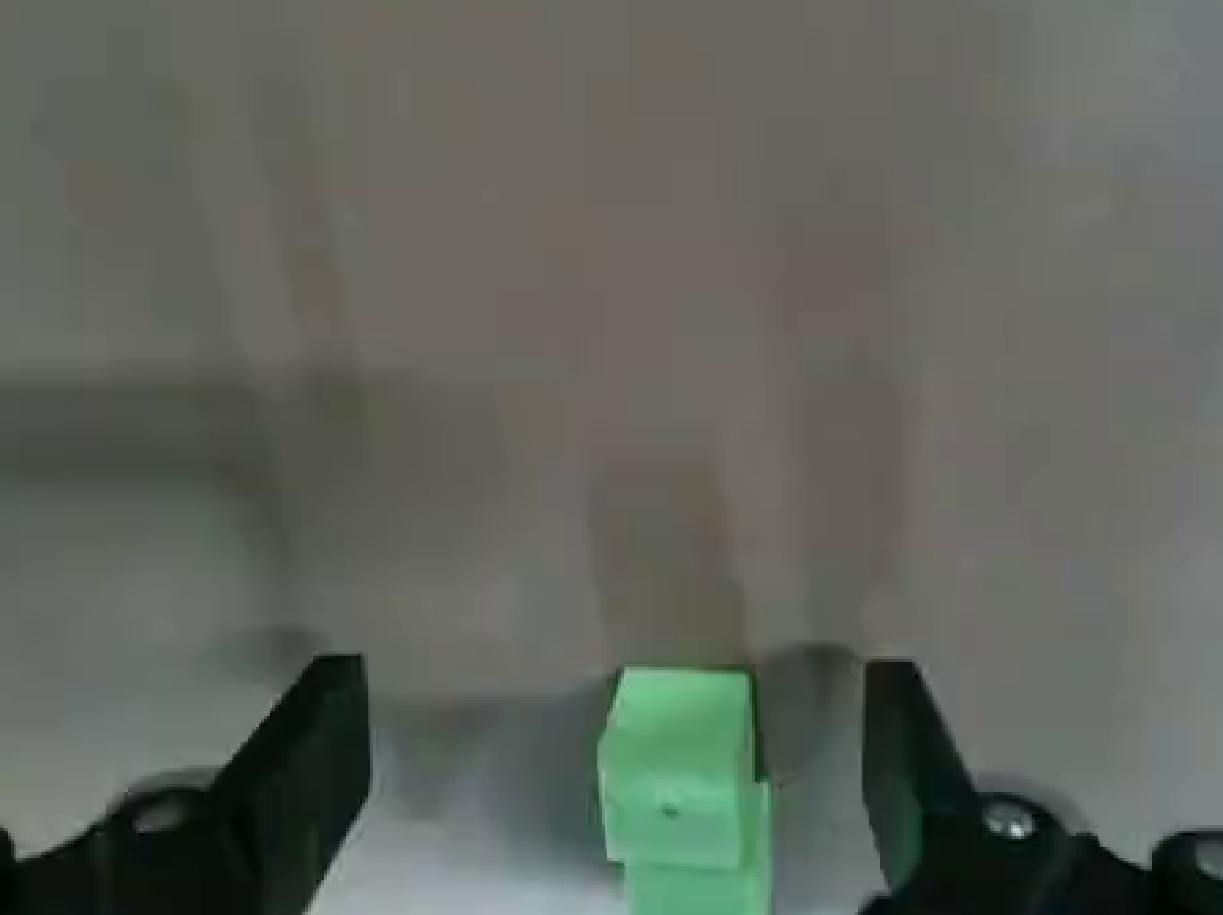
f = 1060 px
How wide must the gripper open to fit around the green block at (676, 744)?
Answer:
2.1 cm
